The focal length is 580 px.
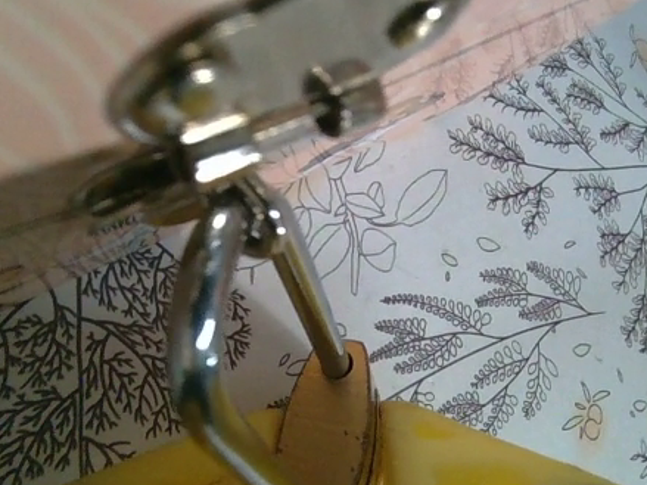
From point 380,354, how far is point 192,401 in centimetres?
7.2

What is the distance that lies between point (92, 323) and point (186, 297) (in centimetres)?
5.4

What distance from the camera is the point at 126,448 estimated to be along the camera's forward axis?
0.296 feet

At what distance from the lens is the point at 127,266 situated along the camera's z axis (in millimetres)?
97

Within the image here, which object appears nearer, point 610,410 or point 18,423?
point 18,423

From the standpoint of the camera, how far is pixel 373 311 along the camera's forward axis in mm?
118

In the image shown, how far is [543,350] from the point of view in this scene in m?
0.137

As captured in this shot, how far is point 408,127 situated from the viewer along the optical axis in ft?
0.439

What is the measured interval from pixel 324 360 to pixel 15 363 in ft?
0.153

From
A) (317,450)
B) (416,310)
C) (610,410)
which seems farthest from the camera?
(610,410)

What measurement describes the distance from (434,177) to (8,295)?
9.2 centimetres

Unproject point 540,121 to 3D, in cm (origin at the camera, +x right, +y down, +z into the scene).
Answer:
(6.1, -3.4, 15.9)

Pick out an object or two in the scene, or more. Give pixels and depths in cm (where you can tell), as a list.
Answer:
- metal hasp (288, 47)
- brass padlock (330, 453): 8.1 cm

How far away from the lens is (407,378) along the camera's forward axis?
0.386ft

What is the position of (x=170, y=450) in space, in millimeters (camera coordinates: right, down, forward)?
(-20, 28, 77)

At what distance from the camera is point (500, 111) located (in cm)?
15.2

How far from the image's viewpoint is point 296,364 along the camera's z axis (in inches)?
4.22

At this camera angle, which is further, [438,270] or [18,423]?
[438,270]
